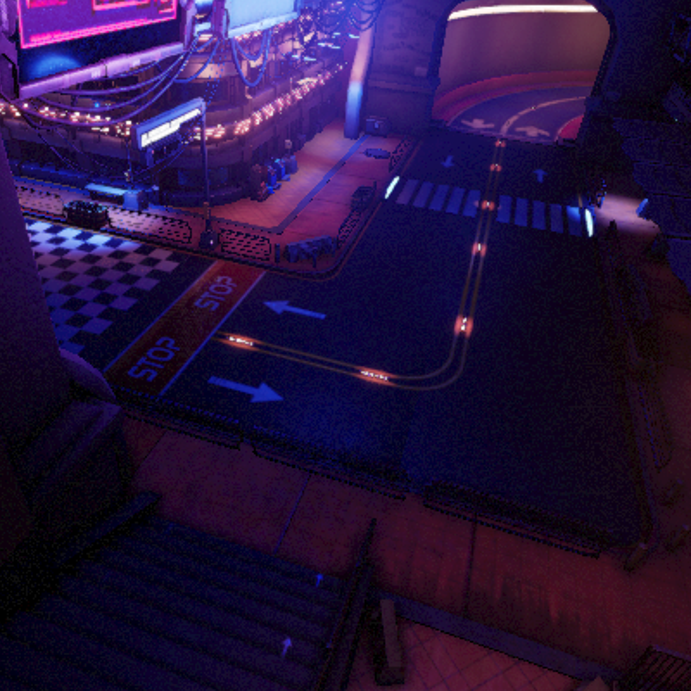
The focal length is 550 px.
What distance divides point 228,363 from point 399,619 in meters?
11.1

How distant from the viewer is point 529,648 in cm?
1354

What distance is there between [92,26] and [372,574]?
14.6 metres

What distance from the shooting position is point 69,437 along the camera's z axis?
39.5 ft

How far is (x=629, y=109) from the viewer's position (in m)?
41.5

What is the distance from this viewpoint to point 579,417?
20.6 metres

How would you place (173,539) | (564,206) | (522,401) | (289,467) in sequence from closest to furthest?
(173,539), (289,467), (522,401), (564,206)

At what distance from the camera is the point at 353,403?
20.1m

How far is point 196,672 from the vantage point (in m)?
10.2

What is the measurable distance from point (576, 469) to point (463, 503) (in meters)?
4.45

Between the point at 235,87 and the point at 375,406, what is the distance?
65.5ft

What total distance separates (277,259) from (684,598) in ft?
66.5

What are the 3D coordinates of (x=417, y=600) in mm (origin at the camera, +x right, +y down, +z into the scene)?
(1778, 6424, 14291)

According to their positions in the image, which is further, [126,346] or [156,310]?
[156,310]

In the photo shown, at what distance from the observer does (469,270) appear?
1135 inches

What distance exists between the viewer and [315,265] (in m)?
27.1

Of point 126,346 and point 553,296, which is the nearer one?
point 126,346

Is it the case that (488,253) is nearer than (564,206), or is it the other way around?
(488,253)

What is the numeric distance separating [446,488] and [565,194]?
29762 mm

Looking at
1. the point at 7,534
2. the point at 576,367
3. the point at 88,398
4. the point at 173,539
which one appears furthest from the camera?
the point at 576,367

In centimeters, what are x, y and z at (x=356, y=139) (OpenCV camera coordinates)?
(83, -1681, 4450)

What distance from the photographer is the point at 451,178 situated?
39453 mm

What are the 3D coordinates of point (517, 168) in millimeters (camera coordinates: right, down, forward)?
(12976, -13520, 42384)
